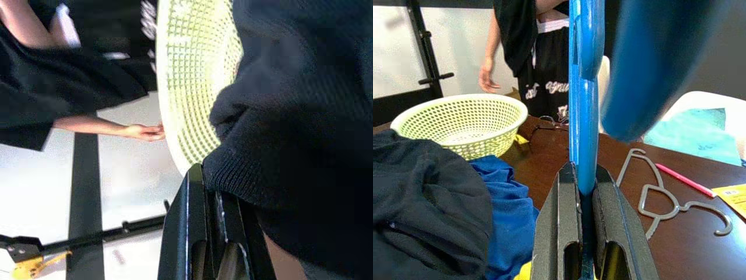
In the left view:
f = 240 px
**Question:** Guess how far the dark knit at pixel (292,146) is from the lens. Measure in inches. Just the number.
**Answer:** 2.7

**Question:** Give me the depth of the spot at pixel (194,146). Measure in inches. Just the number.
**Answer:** 14.1

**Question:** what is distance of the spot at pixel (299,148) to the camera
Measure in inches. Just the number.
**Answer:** 2.7

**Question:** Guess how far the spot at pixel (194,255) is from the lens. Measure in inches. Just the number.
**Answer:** 2.4

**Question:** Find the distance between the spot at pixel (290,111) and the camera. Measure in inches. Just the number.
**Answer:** 2.6

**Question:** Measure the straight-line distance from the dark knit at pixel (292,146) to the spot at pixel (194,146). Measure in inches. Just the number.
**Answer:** 11.4

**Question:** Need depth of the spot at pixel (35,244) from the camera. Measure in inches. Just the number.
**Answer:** 30.4

